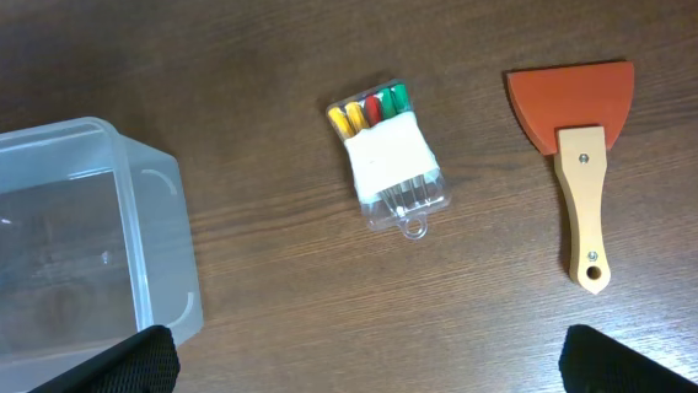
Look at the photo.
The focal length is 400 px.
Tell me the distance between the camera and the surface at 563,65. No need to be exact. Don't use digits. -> Thirty-three centimetres.
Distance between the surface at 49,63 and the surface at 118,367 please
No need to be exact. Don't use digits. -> Forty-four centimetres.
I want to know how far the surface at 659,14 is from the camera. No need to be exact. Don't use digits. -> Thirty-two centimetres.
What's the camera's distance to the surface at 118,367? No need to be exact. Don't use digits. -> Eight centimetres.
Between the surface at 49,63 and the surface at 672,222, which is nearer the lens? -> The surface at 672,222.
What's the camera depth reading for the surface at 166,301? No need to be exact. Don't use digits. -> Twenty-nine centimetres.
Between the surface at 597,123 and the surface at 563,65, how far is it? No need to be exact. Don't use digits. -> Six centimetres.
